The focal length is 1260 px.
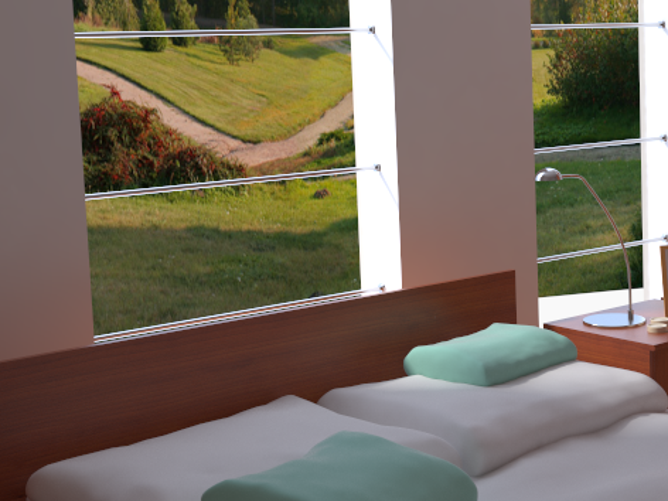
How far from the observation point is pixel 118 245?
205 inches

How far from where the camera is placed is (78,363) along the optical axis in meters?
2.62

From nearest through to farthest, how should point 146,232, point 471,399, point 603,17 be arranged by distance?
point 471,399 → point 146,232 → point 603,17

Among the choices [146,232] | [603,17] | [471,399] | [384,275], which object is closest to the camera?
[471,399]

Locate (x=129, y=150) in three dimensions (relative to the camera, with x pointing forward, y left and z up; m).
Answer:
(5.19, 0.84, 0.41)

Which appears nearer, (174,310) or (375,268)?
(375,268)

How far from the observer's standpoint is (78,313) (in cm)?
288

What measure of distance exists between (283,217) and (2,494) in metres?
3.08

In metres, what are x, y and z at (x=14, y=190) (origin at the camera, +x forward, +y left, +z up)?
(2.77, 0.69, 0.13)

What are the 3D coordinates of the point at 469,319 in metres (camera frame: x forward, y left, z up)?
(3.23, -0.35, -0.18)

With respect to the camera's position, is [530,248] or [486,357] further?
[530,248]

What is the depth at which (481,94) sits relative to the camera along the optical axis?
11.5ft

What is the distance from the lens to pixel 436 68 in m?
3.41

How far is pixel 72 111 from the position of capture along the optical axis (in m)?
2.83

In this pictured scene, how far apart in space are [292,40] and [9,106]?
9.27 feet

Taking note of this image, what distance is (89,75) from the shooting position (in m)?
5.07

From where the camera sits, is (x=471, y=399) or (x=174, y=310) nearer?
(x=471, y=399)

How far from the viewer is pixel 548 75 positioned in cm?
587

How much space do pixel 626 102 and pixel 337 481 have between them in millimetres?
4251

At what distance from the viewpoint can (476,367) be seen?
9.16ft

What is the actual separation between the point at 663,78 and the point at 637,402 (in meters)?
1.65

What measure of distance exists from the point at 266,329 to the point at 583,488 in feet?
2.79

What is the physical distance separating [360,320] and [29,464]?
0.85 metres
